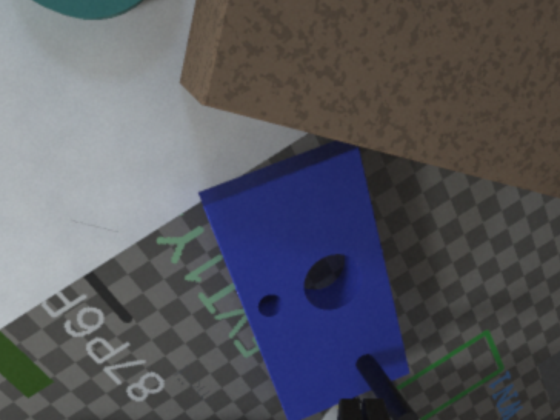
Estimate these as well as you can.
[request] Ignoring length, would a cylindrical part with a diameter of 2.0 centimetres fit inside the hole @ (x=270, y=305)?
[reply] no
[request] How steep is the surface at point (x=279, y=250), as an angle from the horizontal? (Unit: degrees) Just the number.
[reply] 0
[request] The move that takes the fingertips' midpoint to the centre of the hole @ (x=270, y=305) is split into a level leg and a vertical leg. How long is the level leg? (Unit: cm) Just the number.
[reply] 1.3
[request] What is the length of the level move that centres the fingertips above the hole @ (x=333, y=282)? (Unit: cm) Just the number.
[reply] 2.3
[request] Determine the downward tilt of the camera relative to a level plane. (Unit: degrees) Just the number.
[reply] 67
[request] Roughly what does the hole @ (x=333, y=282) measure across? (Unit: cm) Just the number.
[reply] 2.5
